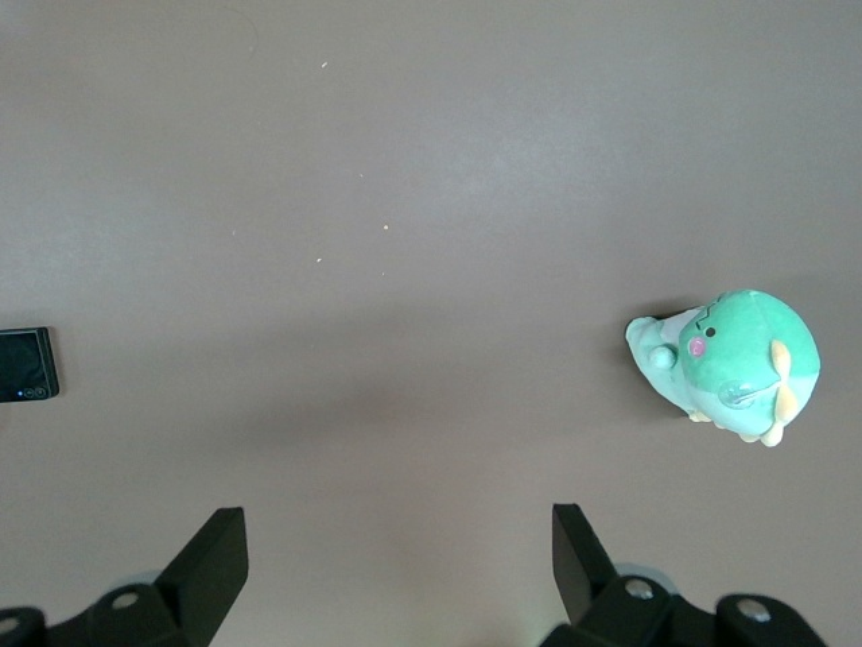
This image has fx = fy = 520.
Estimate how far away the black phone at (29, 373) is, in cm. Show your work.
Real size ≈ 8.7 cm
Edge pixels: (29, 329), (29, 401)
Apparent size = 401 − 329 = 72 px
Depth = focal length × real size ÷ apparent size = 520 × 8.7 ÷ 72 = 62.8 cm
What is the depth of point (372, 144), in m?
0.552
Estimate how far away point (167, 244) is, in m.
0.577
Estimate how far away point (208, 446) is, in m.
0.624
